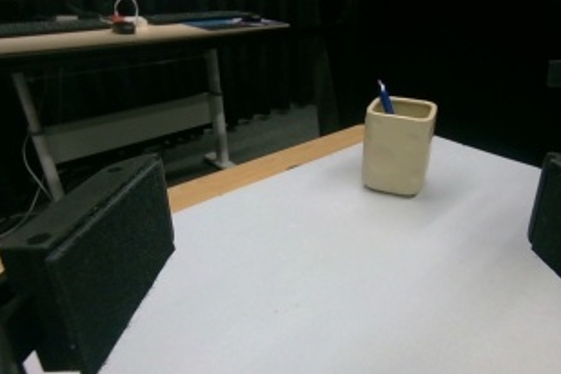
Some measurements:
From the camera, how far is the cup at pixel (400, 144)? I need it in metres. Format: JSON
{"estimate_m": 0.475}
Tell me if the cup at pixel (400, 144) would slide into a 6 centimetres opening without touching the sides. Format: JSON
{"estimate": false}
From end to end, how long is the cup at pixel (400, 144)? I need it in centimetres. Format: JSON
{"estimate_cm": 12.6}
